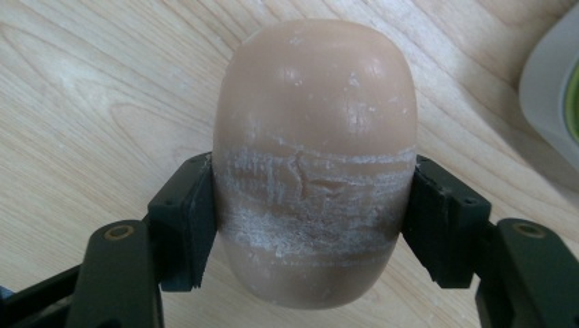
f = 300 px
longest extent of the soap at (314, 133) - 7.6 cm
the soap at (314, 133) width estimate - 5.3 cm
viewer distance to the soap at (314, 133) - 6.7 cm
